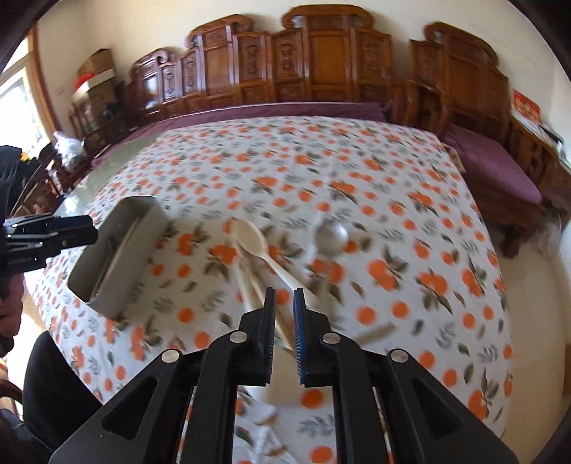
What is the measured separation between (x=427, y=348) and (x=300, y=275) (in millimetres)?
172

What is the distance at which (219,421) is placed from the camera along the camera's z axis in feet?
0.13

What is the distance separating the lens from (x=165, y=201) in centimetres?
39.5

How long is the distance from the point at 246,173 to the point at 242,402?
38.2cm

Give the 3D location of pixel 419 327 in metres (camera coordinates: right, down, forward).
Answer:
(0.148, 0.095, 0.195)

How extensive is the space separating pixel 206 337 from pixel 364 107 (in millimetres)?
1162

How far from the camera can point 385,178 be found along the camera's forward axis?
36.1 centimetres

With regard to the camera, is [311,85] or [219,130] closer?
[219,130]

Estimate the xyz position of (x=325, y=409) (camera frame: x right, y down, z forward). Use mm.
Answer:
(39, 158, 159)

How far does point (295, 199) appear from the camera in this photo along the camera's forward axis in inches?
13.62

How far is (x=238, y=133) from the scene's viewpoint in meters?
0.56

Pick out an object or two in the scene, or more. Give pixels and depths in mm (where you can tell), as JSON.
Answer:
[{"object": "white spoon", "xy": [250, 236], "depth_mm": 290}, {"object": "tray", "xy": [118, 257]}, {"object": "short pale stick", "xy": [375, 330], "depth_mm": 204}, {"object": "metal spoon", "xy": [332, 237], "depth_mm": 284}]

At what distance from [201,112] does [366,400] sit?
159.1 centimetres

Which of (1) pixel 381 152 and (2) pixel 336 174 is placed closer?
(2) pixel 336 174

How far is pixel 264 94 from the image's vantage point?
43.83 inches

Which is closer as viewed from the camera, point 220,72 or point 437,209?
point 437,209

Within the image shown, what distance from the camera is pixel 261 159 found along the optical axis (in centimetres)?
44.5

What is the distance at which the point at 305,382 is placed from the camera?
0.217 ft
